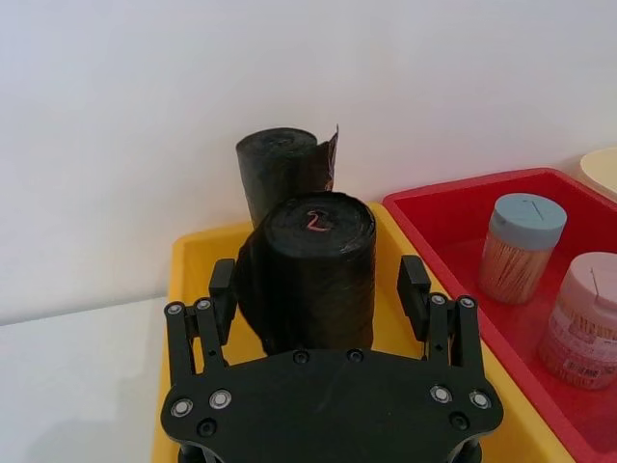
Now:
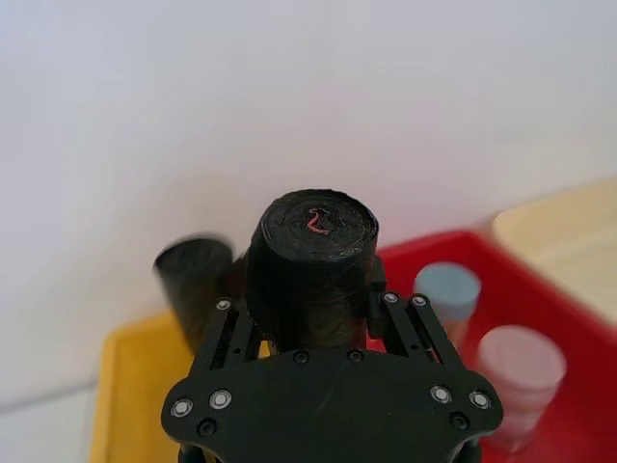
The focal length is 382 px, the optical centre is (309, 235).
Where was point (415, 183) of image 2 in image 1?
[498, 109]
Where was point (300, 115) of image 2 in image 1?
[386, 17]
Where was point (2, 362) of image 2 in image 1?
[81, 258]
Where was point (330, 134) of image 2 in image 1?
[415, 42]
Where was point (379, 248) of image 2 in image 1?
[451, 180]
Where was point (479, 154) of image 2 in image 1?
[575, 81]
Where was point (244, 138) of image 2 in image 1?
[326, 39]
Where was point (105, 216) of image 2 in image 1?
[183, 115]
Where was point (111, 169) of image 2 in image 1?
[192, 63]
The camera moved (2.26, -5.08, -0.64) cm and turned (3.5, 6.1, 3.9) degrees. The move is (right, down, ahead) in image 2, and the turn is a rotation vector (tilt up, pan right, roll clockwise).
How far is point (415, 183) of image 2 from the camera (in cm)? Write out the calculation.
Match in image 1: (498, 109)
Lens distortion: small
With the camera's turn undone = (498, 109) rotated by (-3.5, -6.1, -3.9) degrees = (439, 129)
Shift in y = 129 - 183 = -54 px
Pixels from centre = 129 - 235 = -106 px
Depth = (focal length * move down - pixels from centre * move ahead) / shift = (382 * (-5.08) - (-106) * (-0.64)) / (-54) = (-1940.56 - 67.84) / (-54) = -2008.4 / (-54) = 37.2 cm
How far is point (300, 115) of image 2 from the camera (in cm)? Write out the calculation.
Match in image 1: (386, 17)
Lens distortion: small
With the camera's turn undone = (386, 17) rotated by (-3.5, -6.1, -3.9) degrees = (329, 46)
Shift in y = 46 - 115 = -69 px
Pixels from centre = 46 - 235 = -189 px
Depth = (focal length * move down - pixels from centre * move ahead) / shift = (382 * (-5.08) - (-189) * (-0.64)) / (-69) = (-1940.56 - 120.96) / (-69) = -2061.52 / (-69) = 29.9 cm
